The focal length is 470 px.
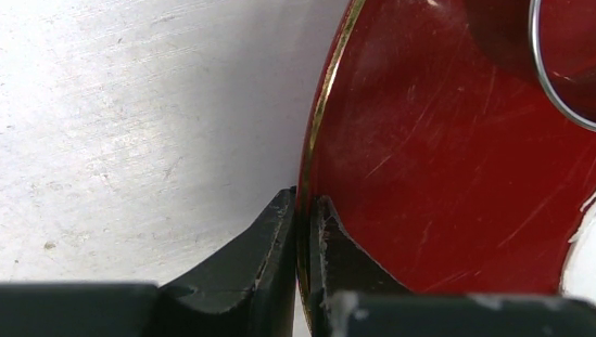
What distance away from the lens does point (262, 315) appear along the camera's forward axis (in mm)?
70

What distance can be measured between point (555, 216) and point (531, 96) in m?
0.05

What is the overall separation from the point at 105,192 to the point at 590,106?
0.480ft

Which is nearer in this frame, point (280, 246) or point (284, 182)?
point (280, 246)

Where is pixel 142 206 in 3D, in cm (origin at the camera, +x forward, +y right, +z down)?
(15.0, -4.8, 1.2)

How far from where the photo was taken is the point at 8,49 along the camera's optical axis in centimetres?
12.2

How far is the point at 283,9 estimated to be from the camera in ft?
0.41

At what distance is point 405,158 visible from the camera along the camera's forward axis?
0.14 metres

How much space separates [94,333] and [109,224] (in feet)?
0.42

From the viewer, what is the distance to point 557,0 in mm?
125

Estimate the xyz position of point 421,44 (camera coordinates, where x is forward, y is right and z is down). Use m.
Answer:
(0.126, 0.034, -0.034)

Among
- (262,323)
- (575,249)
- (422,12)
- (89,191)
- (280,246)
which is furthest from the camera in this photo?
(575,249)

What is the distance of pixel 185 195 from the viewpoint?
151mm

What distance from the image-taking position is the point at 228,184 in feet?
0.49

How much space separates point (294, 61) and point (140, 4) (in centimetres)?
4.3

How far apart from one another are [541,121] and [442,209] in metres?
0.04

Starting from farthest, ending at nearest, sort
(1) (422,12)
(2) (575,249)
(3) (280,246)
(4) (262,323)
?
(2) (575,249) → (1) (422,12) → (3) (280,246) → (4) (262,323)

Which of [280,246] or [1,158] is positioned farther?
[1,158]

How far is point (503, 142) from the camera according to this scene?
0.15 m

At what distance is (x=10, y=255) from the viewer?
15.2 centimetres

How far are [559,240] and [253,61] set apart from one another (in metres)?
0.13

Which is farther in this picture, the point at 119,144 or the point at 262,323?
the point at 119,144

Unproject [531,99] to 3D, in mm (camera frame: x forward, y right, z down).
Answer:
(141, 73, -22)
